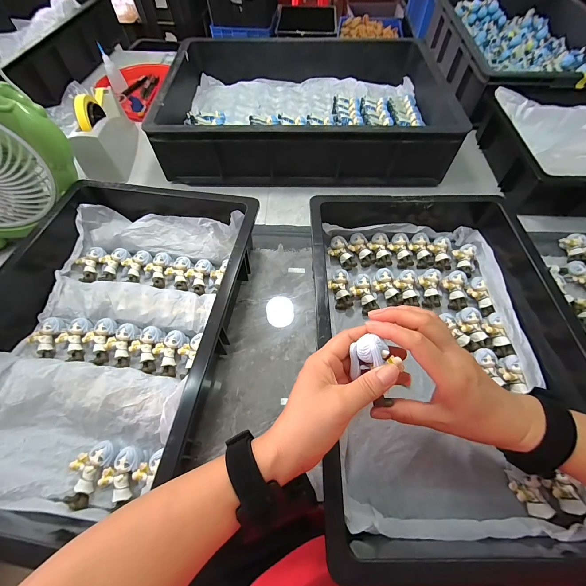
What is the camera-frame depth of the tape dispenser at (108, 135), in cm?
59.2
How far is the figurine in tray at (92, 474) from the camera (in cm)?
31.1
